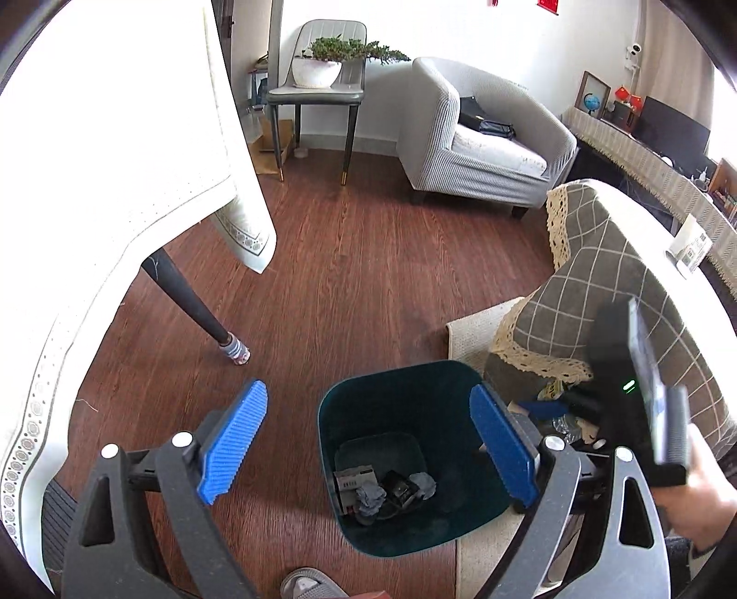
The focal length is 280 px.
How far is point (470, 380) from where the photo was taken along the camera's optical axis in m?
0.358

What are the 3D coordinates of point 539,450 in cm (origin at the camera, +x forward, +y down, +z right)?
(6.9, 4.6, 5.5)

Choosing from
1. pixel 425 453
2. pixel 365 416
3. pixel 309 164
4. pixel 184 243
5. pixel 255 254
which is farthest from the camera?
pixel 309 164

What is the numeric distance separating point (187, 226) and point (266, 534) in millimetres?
542

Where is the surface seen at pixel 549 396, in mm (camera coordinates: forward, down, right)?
(425, 168, 339)

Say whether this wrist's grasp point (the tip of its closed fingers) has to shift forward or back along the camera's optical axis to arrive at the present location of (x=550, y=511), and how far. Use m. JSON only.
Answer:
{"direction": "back", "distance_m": 0.087}

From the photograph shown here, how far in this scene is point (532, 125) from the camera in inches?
37.40

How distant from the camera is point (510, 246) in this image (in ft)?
3.476

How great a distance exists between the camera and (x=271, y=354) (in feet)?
2.125

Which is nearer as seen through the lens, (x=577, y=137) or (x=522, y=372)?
(x=522, y=372)

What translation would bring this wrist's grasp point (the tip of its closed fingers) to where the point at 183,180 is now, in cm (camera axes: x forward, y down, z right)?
(7.6, -15.3, -17.2)

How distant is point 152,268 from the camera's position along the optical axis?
317mm

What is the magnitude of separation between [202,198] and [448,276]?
783mm

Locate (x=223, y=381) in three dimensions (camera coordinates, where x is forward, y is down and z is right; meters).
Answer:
(0.584, 0.176, -0.332)

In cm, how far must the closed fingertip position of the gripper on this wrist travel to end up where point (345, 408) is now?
28.5

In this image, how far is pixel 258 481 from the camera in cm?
45.8

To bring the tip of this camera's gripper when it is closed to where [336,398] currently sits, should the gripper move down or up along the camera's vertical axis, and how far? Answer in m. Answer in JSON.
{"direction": "down", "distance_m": 0.082}

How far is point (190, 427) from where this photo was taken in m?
0.497

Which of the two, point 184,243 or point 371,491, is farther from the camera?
point 184,243

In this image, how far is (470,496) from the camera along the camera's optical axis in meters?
0.339

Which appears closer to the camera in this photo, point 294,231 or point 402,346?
point 402,346

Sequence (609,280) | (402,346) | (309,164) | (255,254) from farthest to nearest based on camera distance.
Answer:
(309,164)
(402,346)
(255,254)
(609,280)

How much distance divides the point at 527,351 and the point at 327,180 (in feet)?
3.852

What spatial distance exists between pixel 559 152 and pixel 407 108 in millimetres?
684

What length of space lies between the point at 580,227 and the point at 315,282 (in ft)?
2.231

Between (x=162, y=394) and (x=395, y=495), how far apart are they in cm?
56.9

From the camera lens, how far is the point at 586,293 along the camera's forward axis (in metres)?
0.234
